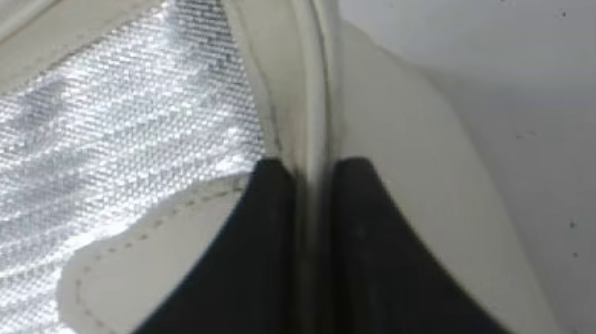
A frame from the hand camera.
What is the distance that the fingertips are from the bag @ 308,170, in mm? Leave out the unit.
12

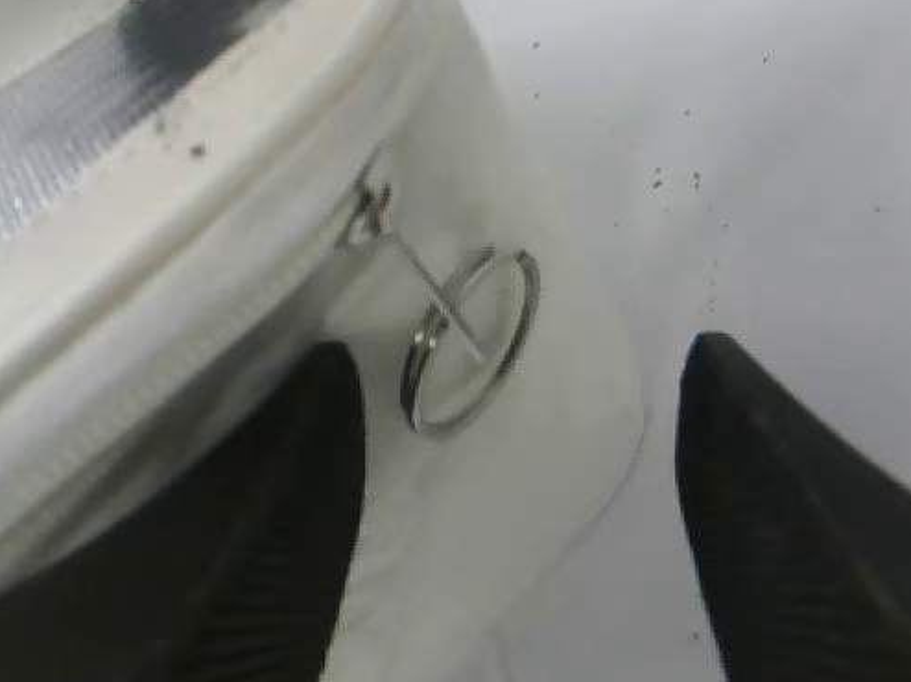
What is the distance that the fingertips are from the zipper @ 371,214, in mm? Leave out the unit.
37

